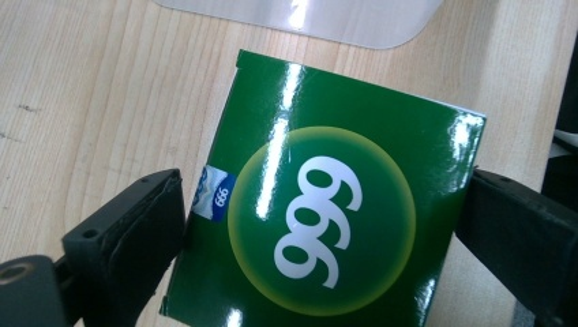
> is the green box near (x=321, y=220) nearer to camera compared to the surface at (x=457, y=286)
yes
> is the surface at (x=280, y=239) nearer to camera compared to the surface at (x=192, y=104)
yes
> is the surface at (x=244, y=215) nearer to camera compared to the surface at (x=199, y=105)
yes
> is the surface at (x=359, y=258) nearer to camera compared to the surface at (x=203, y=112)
yes
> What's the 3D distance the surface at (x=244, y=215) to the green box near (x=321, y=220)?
23 mm
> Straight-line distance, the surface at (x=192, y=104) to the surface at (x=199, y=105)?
4 mm
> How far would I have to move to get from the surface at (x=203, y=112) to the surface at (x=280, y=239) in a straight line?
108 mm
